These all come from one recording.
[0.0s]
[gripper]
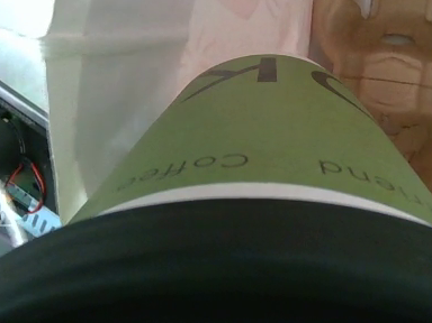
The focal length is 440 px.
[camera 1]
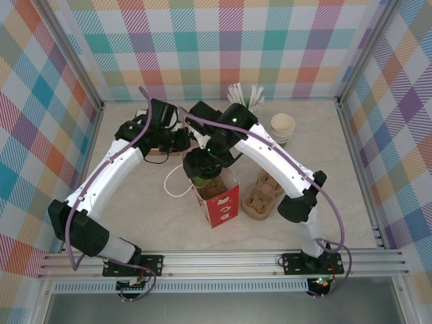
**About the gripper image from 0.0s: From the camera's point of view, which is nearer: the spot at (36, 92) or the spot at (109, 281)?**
The spot at (109, 281), it seems.

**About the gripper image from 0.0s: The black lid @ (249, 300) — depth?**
About 2.2 in.

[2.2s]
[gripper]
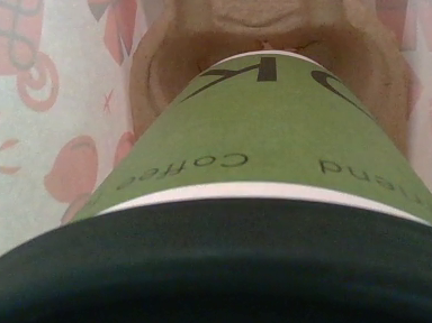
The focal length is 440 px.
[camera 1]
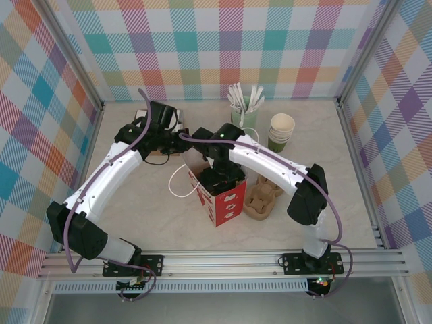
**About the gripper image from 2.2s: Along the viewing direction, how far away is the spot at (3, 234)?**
The depth is 4.7 in.

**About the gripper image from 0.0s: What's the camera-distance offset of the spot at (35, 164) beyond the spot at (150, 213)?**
Something like 15.2 in.

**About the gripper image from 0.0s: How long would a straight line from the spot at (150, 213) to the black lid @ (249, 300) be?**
Roughly 0.7 in in a straight line.

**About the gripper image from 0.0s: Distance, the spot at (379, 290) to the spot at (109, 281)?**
approx 1.3 in

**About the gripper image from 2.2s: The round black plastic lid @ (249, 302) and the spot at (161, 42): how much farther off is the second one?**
I'd say 4.0 in.

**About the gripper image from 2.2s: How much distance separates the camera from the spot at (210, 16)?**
Depth: 5.8 in.

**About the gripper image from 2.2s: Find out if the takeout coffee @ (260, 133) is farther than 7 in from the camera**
Nope.

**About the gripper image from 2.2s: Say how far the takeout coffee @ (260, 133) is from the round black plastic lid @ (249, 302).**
My estimate is 1.3 in.

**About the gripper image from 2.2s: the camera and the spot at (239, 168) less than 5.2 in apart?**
Yep.

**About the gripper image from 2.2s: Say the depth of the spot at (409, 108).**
6.2 in from the camera.

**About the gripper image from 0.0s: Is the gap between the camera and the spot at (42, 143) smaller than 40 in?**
Yep.

